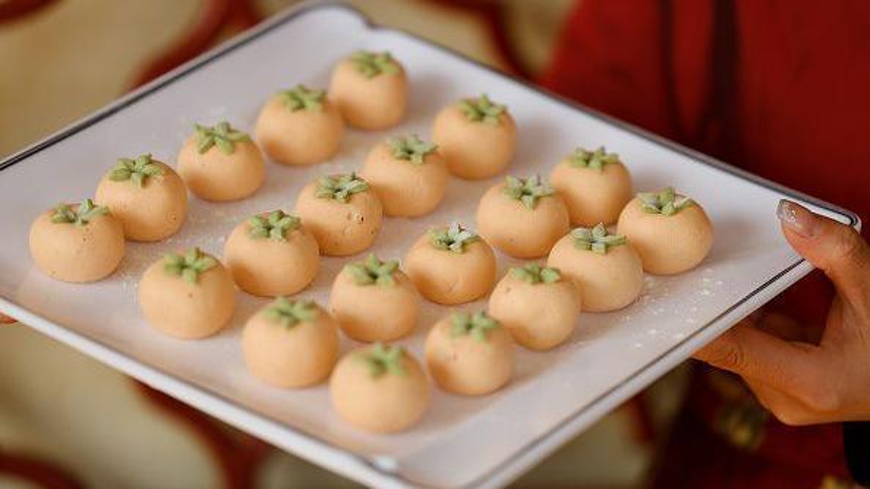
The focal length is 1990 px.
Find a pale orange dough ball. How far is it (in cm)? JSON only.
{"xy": [380, 390], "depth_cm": 82.3}
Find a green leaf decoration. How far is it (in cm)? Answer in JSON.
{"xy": [664, 202], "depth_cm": 93.9}
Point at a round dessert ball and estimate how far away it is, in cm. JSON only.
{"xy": [290, 343], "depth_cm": 84.6}
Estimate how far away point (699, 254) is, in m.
0.929
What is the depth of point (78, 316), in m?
0.894
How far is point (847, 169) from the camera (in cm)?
106.6
